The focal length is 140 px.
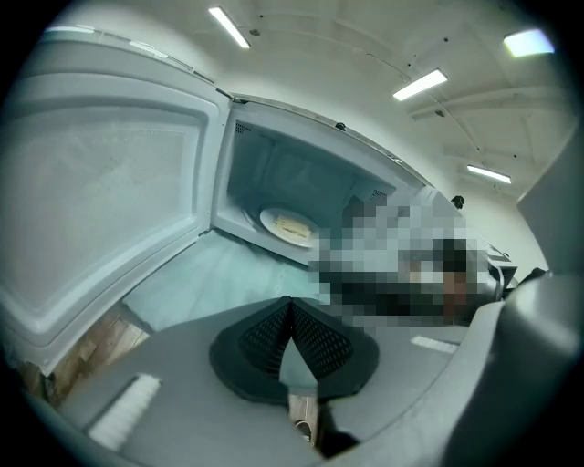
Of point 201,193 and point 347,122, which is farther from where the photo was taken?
point 347,122

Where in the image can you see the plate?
[289,225]

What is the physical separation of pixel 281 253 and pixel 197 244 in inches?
6.73

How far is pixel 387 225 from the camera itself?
8.27 inches

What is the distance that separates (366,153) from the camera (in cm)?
16.6

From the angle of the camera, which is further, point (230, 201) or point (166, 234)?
point (230, 201)

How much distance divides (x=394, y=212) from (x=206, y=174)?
0.31 m

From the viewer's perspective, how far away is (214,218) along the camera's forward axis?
25.6 centimetres

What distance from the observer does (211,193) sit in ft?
0.74

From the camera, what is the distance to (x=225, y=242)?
27.6cm

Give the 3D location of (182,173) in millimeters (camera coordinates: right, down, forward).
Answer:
(-150, -77, 154)

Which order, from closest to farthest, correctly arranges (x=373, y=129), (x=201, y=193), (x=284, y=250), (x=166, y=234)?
(x=166, y=234), (x=201, y=193), (x=284, y=250), (x=373, y=129)

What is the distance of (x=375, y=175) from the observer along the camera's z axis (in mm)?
177

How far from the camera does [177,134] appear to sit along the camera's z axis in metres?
0.12

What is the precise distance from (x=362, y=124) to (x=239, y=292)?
166.82 inches

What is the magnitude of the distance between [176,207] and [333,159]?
25.0cm

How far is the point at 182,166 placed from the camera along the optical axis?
14.7 cm

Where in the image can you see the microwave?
(282, 173)

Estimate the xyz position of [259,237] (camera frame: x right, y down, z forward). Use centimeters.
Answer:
(-6.2, 1.6, 26.8)
